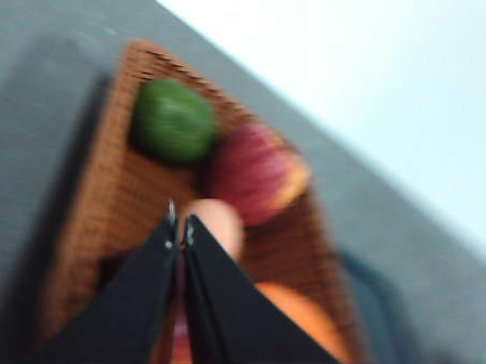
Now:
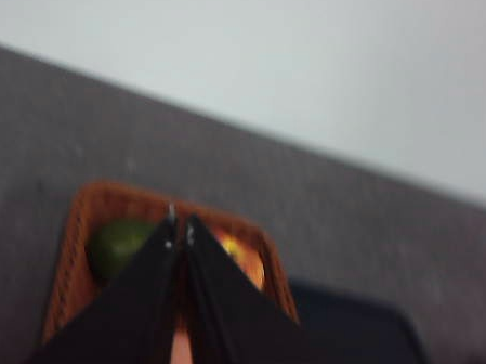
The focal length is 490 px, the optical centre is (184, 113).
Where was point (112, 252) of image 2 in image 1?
[161, 106]
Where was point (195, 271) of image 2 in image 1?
on the gripper
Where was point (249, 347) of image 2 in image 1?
on the gripper
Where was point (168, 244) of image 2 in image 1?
on the gripper
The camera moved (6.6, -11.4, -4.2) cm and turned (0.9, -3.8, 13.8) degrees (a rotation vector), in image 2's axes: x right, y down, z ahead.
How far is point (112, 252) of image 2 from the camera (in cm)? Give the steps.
Match in image 1: (161, 106)
Lens distortion: small
Corrected for the turn = (161, 106) rotated by (-0.9, 3.8, -13.8) degrees = (193, 115)
Disparity in y = 115 − 252 = -137 px
Pixels from centre = 115 − 113 = 2 px
Depth = (focal length × move down − pixels from centre × move ahead) / disparity = (490 × (-11.4) − 2 × (-4.2)) / (-137) = (-5586 − (-8.4)) / (-137) = -5577.6 / (-137) = 40.7 cm
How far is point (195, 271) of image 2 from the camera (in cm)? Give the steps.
Match in image 1: it moves with the camera, so can't triangulate
Depth by eye ≈ 9.7 cm
